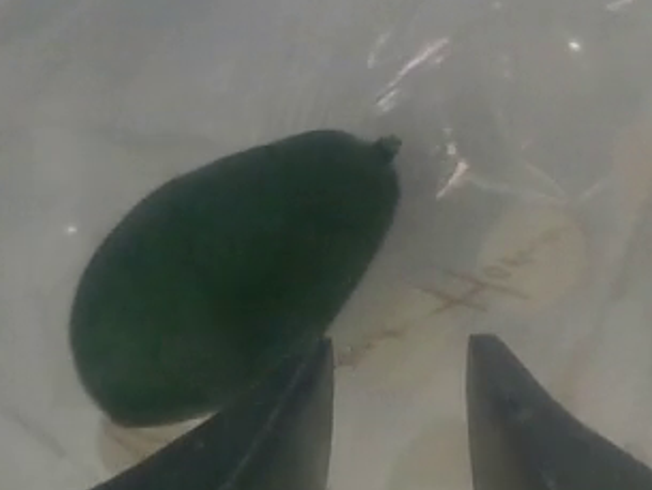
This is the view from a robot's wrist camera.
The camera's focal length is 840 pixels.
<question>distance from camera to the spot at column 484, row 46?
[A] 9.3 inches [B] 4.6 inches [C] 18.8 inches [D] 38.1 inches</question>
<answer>A</answer>
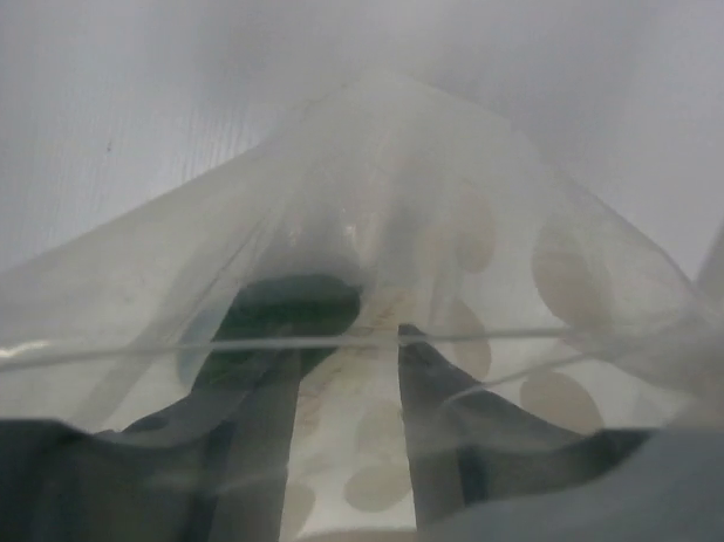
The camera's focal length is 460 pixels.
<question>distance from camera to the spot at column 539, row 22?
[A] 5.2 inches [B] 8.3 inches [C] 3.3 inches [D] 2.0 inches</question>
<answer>B</answer>
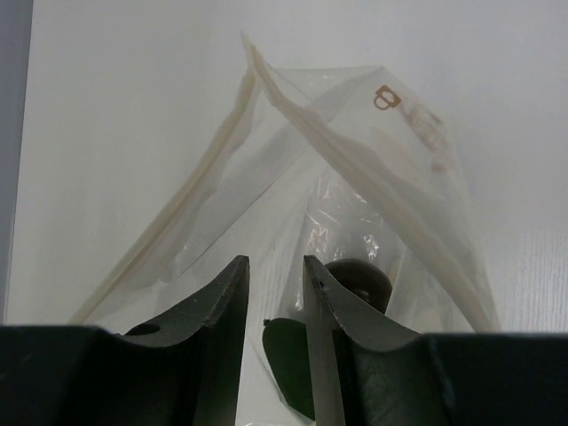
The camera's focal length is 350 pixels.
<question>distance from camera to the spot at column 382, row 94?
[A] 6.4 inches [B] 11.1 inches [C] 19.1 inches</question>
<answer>B</answer>
